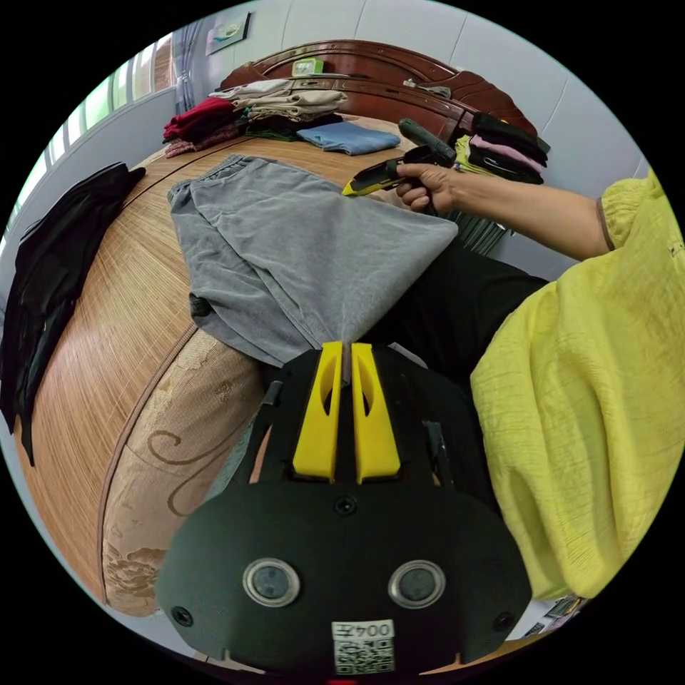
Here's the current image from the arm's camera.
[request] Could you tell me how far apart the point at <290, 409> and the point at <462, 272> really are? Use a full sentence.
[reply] Between the point at <290, 409> and the point at <462, 272>, the distance is 282 mm.
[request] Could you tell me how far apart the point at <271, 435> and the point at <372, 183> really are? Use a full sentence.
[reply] Between the point at <271, 435> and the point at <372, 183>, the distance is 333 mm.
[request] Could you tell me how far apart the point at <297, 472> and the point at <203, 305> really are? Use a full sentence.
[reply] Between the point at <297, 472> and the point at <203, 305>, the distance is 239 mm.
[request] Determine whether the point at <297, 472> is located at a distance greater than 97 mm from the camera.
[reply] no
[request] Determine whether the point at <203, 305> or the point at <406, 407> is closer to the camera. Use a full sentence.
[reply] Checking the point at <203, 305> against the point at <406, 407>, the one with less depth is the point at <406, 407>.
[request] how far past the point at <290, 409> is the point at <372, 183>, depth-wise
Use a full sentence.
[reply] Subtracting the depth of the point at <290, 409> from that of the point at <372, 183> gives 158 mm.
